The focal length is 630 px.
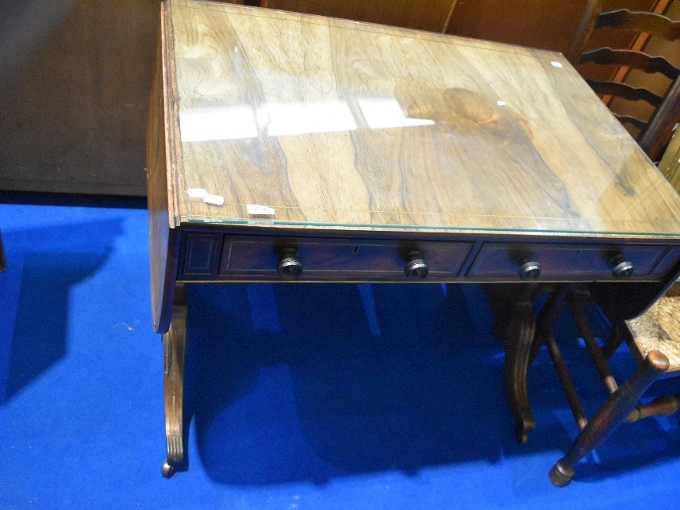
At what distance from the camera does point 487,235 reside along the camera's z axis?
1.35 metres

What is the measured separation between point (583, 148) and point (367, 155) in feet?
2.15

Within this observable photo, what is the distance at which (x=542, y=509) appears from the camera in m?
1.88

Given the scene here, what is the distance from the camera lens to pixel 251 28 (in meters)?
1.71

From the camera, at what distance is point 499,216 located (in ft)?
4.55

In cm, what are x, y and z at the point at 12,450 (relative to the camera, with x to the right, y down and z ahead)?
(-82, 49, 161)

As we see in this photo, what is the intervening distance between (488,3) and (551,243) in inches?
49.5

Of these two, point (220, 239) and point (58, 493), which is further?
point (58, 493)

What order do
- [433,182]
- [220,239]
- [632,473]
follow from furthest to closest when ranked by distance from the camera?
[632,473] → [433,182] → [220,239]

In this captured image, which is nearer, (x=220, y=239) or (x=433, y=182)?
(x=220, y=239)

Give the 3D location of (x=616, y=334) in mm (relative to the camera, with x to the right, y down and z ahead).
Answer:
(955, 274, 2176)

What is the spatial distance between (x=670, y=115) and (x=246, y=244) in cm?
155

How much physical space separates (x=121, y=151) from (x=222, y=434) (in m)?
1.06

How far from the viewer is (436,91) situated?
5.67ft

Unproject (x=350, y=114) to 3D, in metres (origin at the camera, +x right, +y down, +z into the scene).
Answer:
(0.03, -0.34, 1.55)

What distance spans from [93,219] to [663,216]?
182cm

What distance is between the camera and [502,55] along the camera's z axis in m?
2.01

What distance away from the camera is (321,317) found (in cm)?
222

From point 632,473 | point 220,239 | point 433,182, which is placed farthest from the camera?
point 632,473

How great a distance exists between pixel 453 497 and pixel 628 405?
559mm

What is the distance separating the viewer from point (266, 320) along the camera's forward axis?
7.08ft

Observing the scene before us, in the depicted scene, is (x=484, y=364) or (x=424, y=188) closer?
(x=424, y=188)

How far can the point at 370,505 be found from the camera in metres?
1.76
